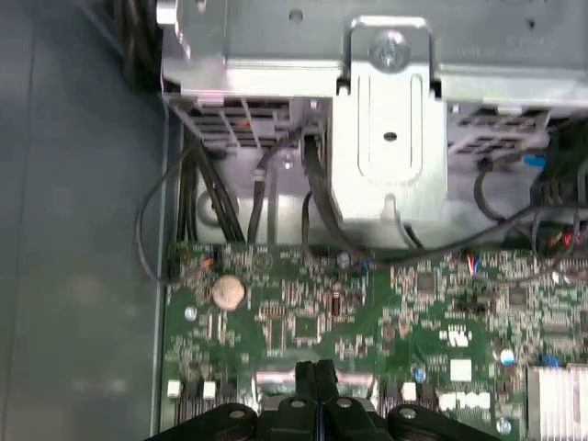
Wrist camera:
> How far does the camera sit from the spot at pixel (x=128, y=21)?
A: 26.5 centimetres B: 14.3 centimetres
B
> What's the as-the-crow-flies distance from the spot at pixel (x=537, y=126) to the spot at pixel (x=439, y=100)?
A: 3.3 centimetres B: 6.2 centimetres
B
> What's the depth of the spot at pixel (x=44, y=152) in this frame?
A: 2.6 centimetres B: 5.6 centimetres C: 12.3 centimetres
C
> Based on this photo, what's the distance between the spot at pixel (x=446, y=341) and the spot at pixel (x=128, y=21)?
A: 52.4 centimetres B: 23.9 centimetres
B
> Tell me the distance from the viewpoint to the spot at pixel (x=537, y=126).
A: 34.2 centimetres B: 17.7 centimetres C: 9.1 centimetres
B
